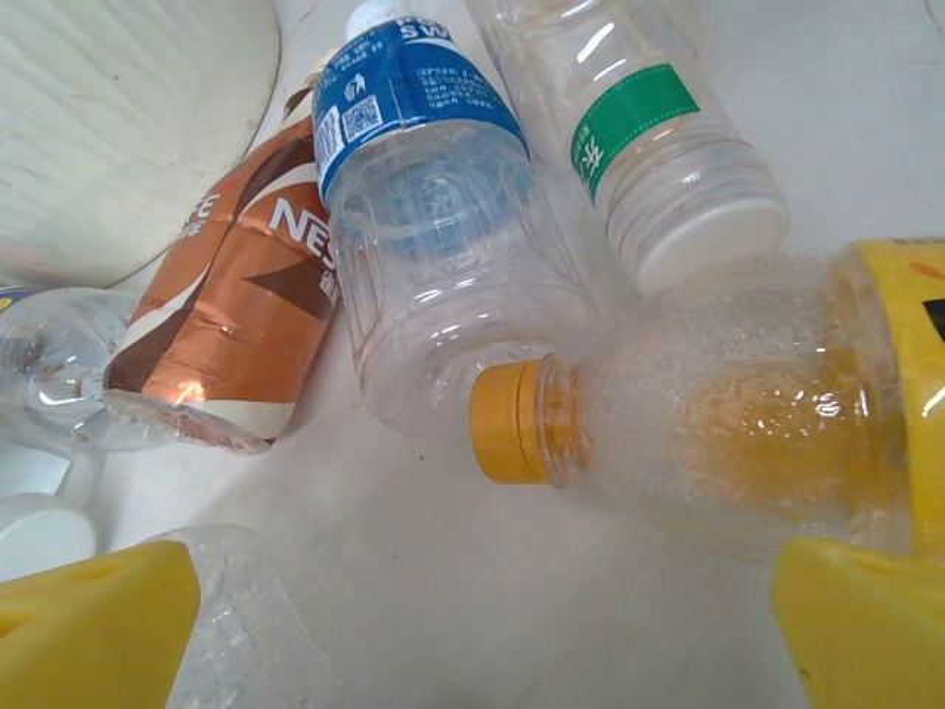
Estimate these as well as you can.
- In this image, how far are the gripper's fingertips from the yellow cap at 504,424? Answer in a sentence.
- The straight-line distance between the gripper tips and the yellow cap at 504,424 is 1.7 inches.
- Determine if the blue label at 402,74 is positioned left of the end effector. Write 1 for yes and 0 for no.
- 1
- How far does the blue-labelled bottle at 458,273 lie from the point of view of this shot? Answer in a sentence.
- Measured from the camera, the blue-labelled bottle at 458,273 is 5.9 inches away.
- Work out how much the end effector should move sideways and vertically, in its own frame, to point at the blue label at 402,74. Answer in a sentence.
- Aligning the claw with the blue label at 402,74 in the gripper's own frame takes 0.9 inches to the left and 2.8 inches up.
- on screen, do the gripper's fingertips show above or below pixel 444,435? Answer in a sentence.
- In the image, the gripper's fingertips are below pixel 444,435.
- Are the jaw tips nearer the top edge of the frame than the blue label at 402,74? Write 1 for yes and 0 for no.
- 0.
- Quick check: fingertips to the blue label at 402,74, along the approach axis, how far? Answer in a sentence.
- Projected onto the approach axis, the distance from the fingertips to the blue label at 402,74 comes to 4.7 inches.
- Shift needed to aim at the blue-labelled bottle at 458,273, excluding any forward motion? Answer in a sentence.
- Aligning the claw with the blue-labelled bottle at 458,273 in the gripper's own frame takes 0.2 inches to the left and 1.0 inches up.
